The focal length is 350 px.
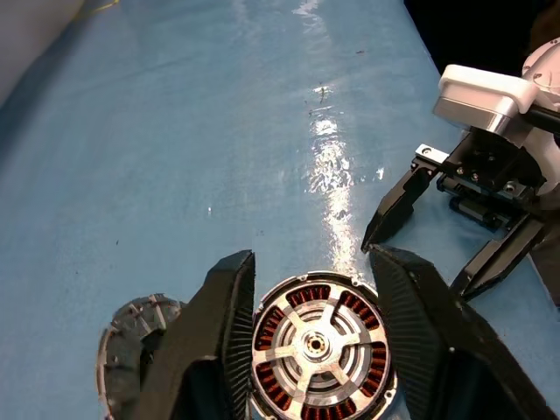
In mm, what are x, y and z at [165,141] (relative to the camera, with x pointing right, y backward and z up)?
(-135, -406, 84)

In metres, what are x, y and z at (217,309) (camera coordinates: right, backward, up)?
(-0.013, -0.073, -0.021)

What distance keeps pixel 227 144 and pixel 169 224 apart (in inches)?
4.18

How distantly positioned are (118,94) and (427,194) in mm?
434

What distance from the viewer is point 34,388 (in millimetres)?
285

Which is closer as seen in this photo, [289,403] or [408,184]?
[289,403]

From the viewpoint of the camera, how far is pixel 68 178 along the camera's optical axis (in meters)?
0.42

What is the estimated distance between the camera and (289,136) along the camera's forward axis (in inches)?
14.12

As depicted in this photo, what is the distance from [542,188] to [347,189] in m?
0.14

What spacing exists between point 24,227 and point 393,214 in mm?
400

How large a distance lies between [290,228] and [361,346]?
4.96 inches

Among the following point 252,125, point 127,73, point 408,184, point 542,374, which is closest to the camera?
point 542,374

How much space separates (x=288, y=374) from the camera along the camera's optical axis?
0.665 feet

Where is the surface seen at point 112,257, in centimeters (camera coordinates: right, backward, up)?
(-16.4, -33.5, -4.4)

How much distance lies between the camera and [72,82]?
538 mm

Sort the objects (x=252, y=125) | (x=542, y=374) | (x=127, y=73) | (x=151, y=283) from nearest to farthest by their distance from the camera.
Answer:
(x=542, y=374)
(x=151, y=283)
(x=252, y=125)
(x=127, y=73)

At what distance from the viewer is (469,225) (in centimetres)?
25.4

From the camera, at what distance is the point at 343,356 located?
0.20 meters

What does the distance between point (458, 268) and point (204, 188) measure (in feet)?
0.78

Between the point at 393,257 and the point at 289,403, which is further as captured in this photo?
the point at 289,403

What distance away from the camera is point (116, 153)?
41.7cm

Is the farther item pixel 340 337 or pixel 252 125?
pixel 252 125

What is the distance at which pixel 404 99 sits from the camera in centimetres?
34.4
